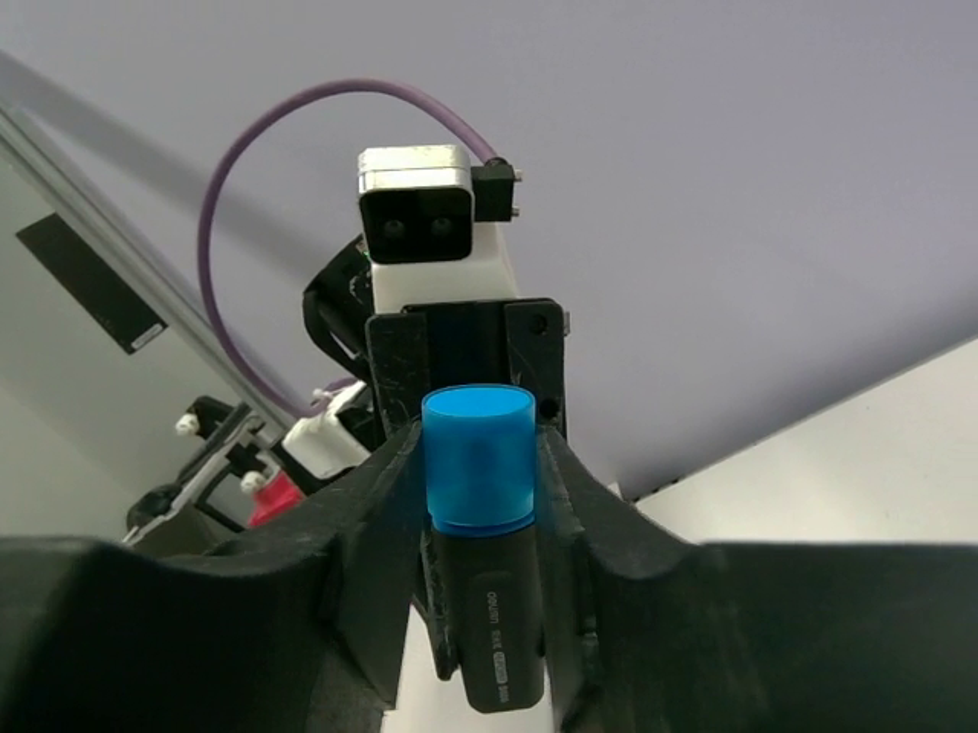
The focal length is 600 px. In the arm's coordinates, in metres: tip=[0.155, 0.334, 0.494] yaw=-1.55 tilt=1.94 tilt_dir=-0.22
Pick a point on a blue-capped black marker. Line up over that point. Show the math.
Blue-capped black marker: pixel (480, 426)
Spot straight below the gripper: (478, 439)
Error right in the image ~ 0.008 m
Error up in the image ~ -0.016 m, after correcting for the viewing angle (in raw pixels, the point is above the landing spot)
Image right, in the arm's axes = (cos(yaw), sin(yaw)) = (cos(-1.55), sin(-1.55)) = (0.021, -1.000)
Image up, in the arm's axes = (-sin(yaw), cos(yaw)) = (1.000, 0.021)
Move = error right * image right + error up * image up = 0.008 * (0.021, -1.000) + (-0.016) * (1.000, 0.021) = (-0.016, -0.008) m
New position = tip + move = (0.155, 0.334) + (-0.016, -0.008) = (0.139, 0.326) m
Distance to move = sqrt((-0.016)**2 + (-0.008)**2) = 0.018 m
Lined up to begin with (within 0.02 m)? 0.018 < 0.02, so yes
